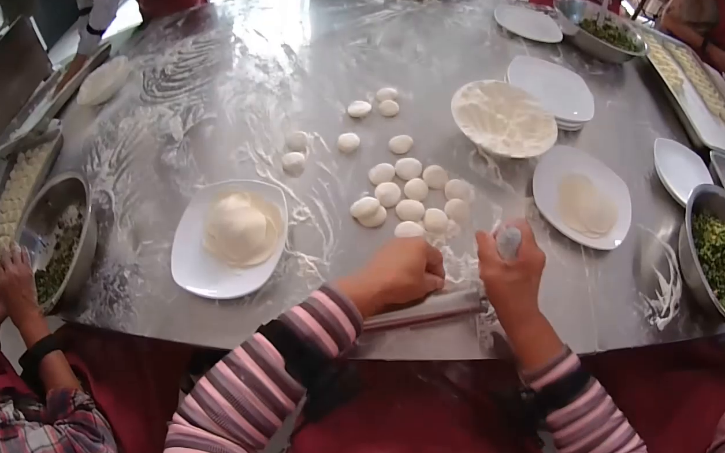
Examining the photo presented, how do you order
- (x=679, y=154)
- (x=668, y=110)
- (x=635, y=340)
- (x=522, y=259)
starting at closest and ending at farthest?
(x=522, y=259) < (x=635, y=340) < (x=679, y=154) < (x=668, y=110)

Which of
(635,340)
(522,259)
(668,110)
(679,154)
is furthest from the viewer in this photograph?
(668,110)

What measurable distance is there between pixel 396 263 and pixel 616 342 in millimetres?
345

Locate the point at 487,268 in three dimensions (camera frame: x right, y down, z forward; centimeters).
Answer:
(13.1, 4.4, 35.8)

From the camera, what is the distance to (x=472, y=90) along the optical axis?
54.6 cm

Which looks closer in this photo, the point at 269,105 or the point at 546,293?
the point at 546,293

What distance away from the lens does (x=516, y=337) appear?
34.2 cm

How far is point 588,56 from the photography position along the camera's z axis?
0.718 meters

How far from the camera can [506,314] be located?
344mm

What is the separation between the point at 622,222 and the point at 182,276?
67.7 cm

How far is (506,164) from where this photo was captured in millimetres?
536

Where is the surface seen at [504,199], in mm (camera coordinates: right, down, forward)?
(211, -44, 502)

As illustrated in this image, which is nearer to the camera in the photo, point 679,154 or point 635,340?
point 635,340

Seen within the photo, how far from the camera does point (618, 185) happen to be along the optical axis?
0.495 meters

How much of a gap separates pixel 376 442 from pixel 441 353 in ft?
0.457

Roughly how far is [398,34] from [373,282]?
0.629 metres

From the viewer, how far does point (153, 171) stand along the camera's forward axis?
57.4 centimetres

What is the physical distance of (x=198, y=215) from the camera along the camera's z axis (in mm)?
503

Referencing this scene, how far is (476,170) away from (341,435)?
0.424 meters

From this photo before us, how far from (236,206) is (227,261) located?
3.36 inches

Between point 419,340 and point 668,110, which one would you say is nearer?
point 419,340

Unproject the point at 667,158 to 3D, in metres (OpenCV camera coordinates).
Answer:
(0.605, -0.160, 0.516)

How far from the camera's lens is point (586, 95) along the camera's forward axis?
0.578m
